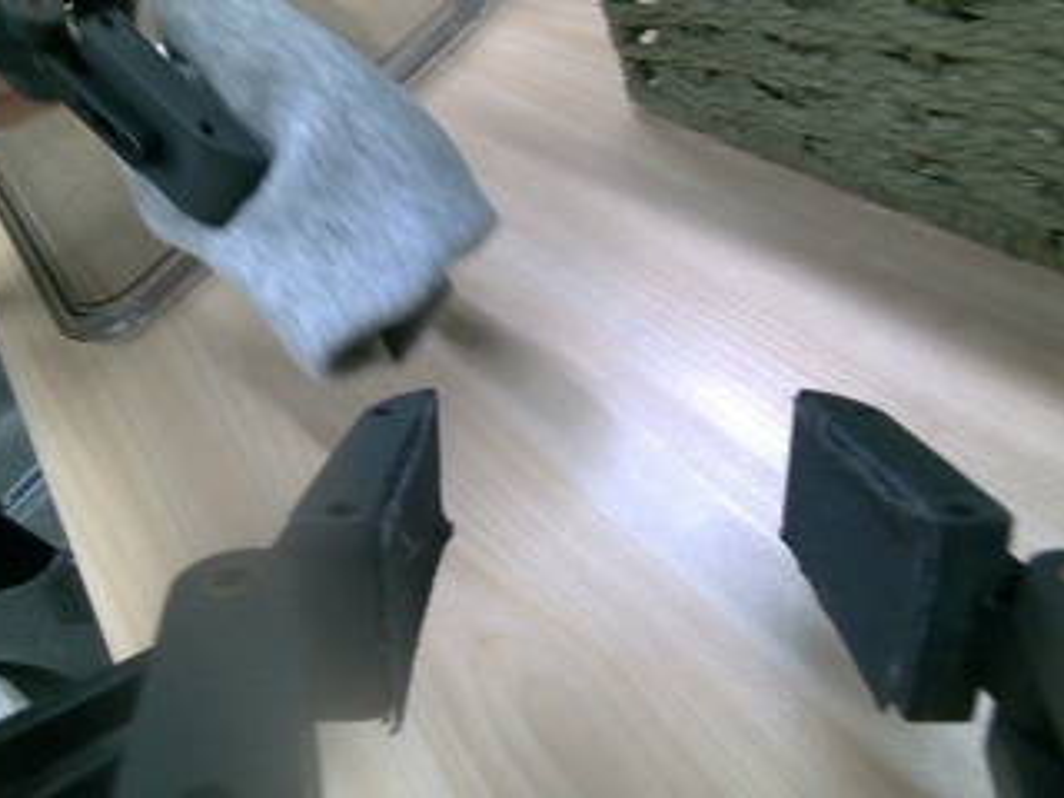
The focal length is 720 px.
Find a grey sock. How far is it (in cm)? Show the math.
Pixel: (337, 244)
Endpoints: (199, 254), (371, 65)
Size in the image = √((371 - 199)² + (254 - 65)²) = 256 px
Physical size ≈ 5.1 cm
Distance = focal length · physical size / size in the image = 720 · 5.1 / 256 = 14.3 cm
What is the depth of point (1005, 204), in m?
0.137
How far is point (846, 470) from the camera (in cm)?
7.9
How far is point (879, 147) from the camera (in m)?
0.150
